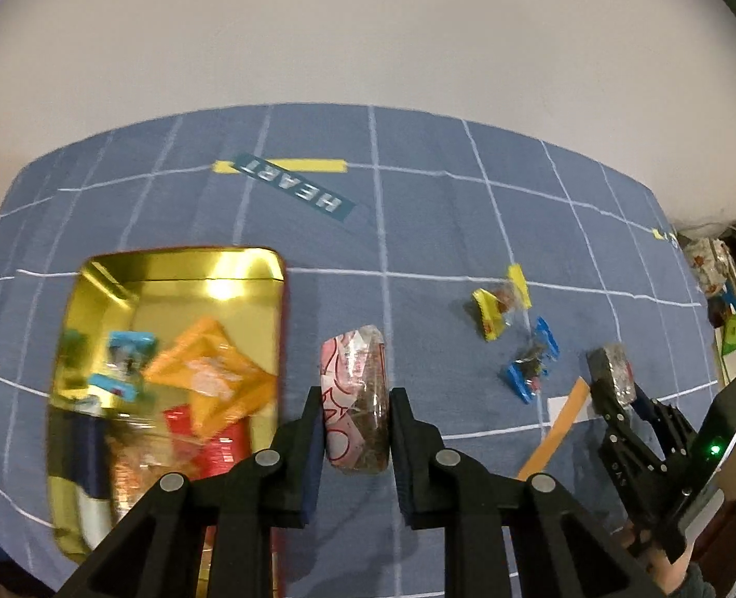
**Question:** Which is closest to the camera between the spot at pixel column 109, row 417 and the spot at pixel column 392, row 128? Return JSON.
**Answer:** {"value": "spot at pixel column 109, row 417"}

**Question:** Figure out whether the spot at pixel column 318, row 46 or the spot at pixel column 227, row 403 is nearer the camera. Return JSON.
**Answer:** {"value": "spot at pixel column 227, row 403"}

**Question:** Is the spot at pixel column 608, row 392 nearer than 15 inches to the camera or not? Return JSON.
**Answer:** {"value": true}

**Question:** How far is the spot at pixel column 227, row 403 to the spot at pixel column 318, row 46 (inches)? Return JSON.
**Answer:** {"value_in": 14.4}

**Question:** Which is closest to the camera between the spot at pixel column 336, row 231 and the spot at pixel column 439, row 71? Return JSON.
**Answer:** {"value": "spot at pixel column 336, row 231"}

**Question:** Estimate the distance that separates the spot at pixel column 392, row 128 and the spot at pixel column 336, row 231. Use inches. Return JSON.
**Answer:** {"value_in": 6.6}

